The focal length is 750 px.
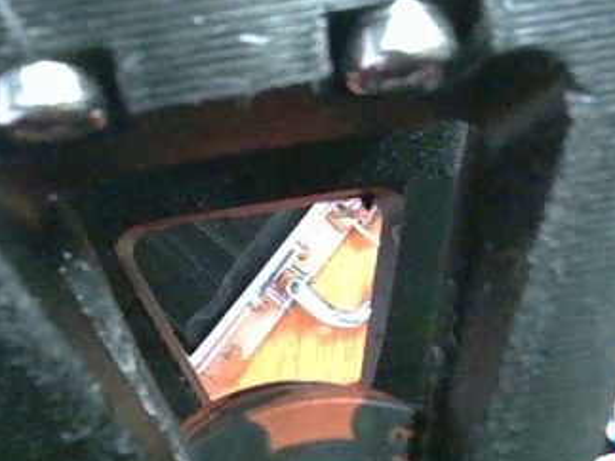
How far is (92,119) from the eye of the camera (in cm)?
4.4

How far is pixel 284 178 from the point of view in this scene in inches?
3.16

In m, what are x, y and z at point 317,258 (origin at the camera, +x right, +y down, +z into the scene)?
(0.004, 0.013, 0.336)

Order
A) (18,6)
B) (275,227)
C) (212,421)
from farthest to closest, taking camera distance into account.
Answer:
(275,227)
(212,421)
(18,6)

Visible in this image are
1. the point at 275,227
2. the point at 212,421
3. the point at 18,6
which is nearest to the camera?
the point at 18,6

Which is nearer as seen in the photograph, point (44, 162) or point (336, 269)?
point (44, 162)

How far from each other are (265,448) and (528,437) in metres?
0.022

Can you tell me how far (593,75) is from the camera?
45mm

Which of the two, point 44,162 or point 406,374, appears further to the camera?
point 406,374

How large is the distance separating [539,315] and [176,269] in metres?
0.329

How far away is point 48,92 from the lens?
42 mm

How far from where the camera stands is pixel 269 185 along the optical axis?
81mm

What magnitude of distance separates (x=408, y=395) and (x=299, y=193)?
0.083 ft

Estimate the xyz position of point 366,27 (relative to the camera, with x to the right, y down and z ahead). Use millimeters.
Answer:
(3, -12, 44)

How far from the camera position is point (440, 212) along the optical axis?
0.081m

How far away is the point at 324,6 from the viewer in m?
0.042

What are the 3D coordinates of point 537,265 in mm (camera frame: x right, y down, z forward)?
(15, 2, 48)

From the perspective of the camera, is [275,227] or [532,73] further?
[275,227]

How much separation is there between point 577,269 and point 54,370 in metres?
0.034

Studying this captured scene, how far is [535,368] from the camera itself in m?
0.050

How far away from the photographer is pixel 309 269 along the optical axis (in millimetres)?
334
